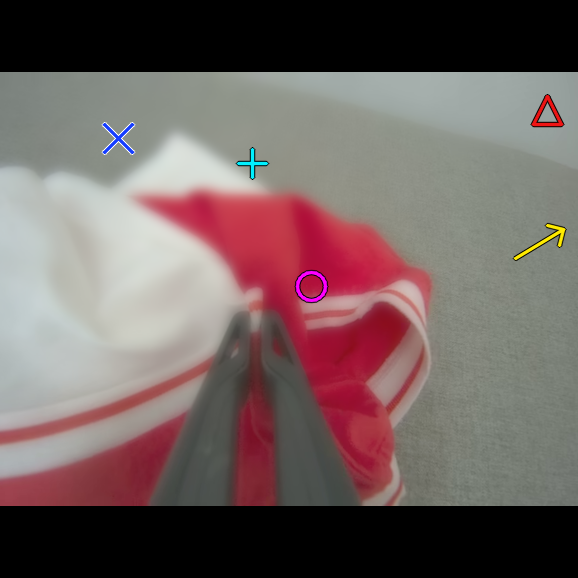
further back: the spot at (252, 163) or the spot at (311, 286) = the spot at (252, 163)
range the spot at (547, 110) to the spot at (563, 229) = 0.24 m
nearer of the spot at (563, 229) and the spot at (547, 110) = the spot at (563, 229)
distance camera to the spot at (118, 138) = 0.19 m
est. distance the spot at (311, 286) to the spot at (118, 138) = 0.16 m
